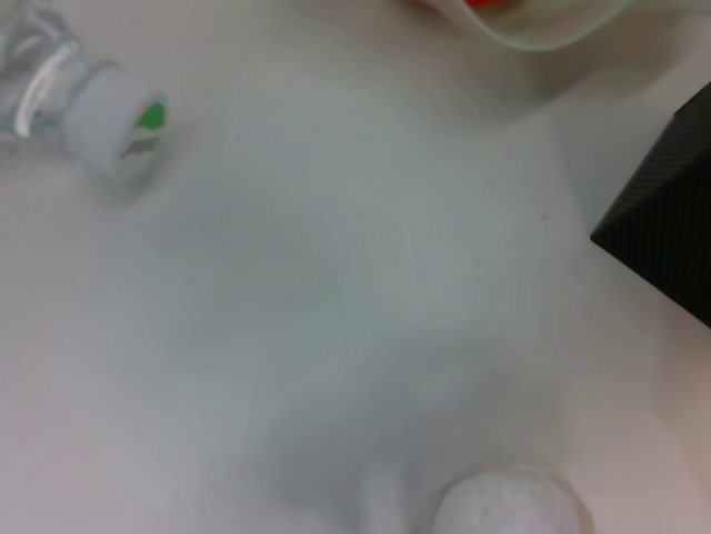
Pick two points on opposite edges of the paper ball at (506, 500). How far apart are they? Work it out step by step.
Actual size ≈ 5.0 cm
Edges: (439, 500), (582, 500)
Apparent size = 582 - 439 = 143 px
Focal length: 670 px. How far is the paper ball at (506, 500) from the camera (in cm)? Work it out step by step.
Depth = focal length * actual size / apparent size = 670 * 5.0 / 143 = 23.4 cm
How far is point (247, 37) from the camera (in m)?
0.267
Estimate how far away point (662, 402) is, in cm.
24.5
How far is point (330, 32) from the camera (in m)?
0.272
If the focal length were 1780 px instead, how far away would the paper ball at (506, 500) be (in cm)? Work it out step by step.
Depth = focal length * actual size / apparent size = 1780 * 5.0 / 143 = 62.2 cm
